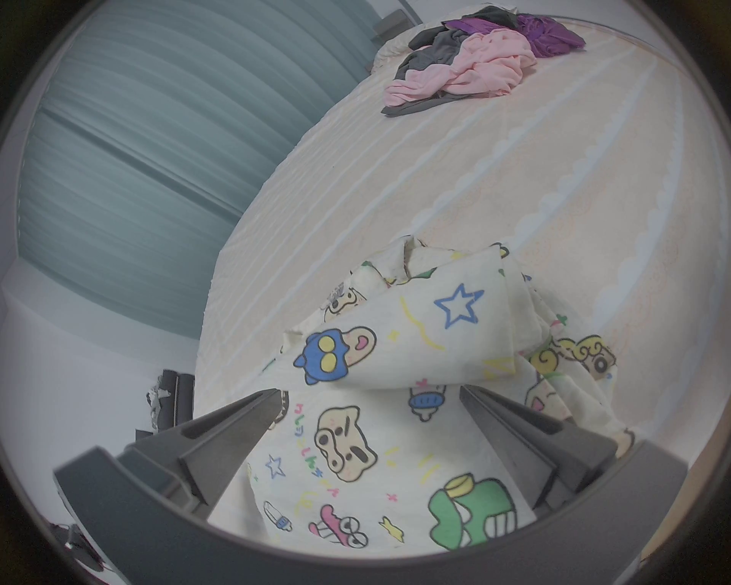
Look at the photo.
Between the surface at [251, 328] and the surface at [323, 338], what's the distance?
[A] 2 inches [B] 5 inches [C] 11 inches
C
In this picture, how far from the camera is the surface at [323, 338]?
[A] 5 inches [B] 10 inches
A
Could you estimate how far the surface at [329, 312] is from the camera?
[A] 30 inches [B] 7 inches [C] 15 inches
B
